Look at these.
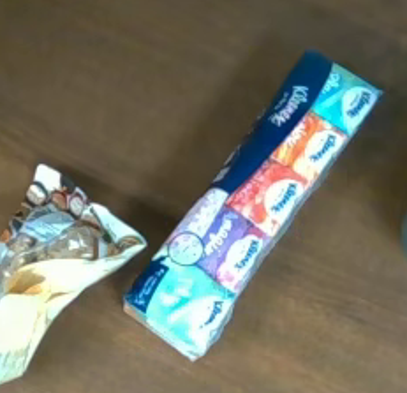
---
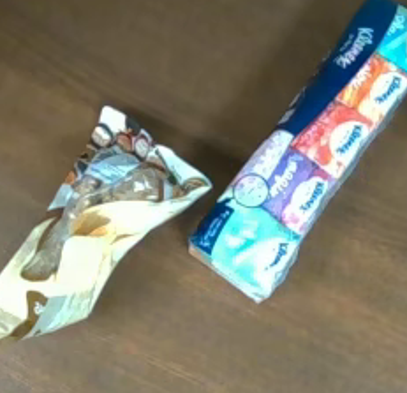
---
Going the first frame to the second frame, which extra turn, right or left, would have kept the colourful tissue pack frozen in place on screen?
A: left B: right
B
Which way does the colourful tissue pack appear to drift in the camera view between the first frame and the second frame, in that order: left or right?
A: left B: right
B
